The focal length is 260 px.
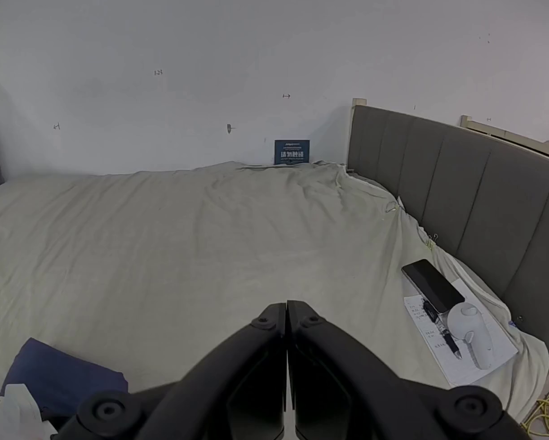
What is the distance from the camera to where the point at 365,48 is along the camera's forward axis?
3.350 feet

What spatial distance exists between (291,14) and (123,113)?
93.2 centimetres

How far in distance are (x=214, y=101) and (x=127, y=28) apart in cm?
59.2

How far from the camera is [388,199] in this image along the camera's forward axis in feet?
2.487

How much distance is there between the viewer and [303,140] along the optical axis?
1.224 m

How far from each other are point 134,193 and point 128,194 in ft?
0.070

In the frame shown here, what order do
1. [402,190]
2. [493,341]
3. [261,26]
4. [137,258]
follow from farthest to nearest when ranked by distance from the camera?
[261,26], [402,190], [137,258], [493,341]

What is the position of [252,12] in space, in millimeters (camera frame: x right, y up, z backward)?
(-116, 928, -896)

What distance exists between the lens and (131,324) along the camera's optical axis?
1.283 ft

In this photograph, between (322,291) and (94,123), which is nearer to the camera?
(322,291)

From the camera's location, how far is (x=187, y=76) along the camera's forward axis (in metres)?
1.007

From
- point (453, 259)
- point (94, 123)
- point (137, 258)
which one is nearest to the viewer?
point (453, 259)

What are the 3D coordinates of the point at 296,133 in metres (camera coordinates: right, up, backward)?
(0.107, 0.425, -1.204)

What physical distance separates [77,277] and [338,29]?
4.514 ft

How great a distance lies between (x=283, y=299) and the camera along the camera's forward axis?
0.464m

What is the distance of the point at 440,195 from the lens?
55.3cm

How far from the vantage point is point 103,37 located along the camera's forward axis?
834 mm

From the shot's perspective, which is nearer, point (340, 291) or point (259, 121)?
point (340, 291)

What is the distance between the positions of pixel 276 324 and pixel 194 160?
4.015 ft

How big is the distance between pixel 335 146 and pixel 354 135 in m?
0.177

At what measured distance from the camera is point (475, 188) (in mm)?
436

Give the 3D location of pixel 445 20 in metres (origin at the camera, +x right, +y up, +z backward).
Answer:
(0.988, 1.141, -0.937)

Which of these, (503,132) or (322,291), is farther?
(503,132)
